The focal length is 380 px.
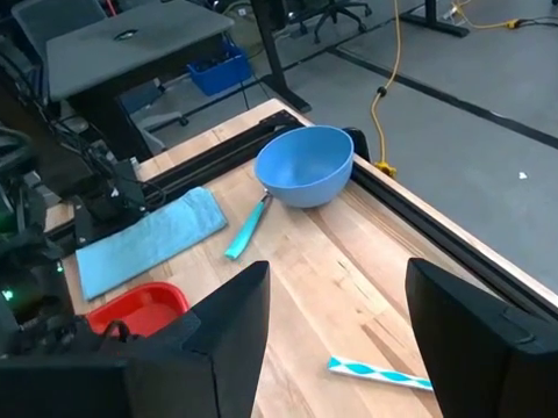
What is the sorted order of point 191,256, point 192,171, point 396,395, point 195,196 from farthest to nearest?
point 192,171, point 195,196, point 191,256, point 396,395

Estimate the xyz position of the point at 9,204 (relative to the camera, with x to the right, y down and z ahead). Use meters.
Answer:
(-0.227, -0.003, 0.330)

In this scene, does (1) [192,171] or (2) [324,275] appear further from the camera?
(1) [192,171]

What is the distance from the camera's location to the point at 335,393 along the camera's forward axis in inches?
14.71

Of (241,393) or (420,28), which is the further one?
(420,28)

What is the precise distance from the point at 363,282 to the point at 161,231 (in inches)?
13.57

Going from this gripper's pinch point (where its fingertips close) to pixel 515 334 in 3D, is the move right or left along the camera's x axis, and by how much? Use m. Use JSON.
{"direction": "right", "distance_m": 0.022}

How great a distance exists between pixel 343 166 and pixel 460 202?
1.30 metres

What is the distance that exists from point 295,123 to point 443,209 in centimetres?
111.4

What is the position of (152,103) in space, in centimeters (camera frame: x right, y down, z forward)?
(-103.7, -87.0, 318.2)

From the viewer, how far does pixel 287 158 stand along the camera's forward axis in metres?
0.62

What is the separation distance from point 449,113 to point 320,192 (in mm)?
1907

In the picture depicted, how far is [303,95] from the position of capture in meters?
2.73

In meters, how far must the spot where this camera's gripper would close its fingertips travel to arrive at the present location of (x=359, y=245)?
0.40

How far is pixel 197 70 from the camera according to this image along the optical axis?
3041mm

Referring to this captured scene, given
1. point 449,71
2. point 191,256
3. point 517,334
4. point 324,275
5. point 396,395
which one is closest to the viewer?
point 517,334

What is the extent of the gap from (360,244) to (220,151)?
1.216ft

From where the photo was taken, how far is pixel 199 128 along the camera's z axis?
2.73m

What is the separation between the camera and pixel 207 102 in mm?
2981

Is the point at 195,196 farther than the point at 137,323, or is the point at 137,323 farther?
the point at 195,196

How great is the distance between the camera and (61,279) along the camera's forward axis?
36.5 cm

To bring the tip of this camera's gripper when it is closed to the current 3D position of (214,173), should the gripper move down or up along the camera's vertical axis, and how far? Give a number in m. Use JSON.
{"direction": "up", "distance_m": 0.084}

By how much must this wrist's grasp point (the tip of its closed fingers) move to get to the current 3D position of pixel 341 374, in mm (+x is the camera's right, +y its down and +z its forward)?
(47, 152, 276)

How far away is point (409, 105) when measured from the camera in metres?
2.28

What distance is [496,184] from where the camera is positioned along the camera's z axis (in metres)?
1.63

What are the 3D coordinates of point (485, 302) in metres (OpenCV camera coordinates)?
(0.042, 0.019, 0.073)

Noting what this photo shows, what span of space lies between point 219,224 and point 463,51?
8.793 ft
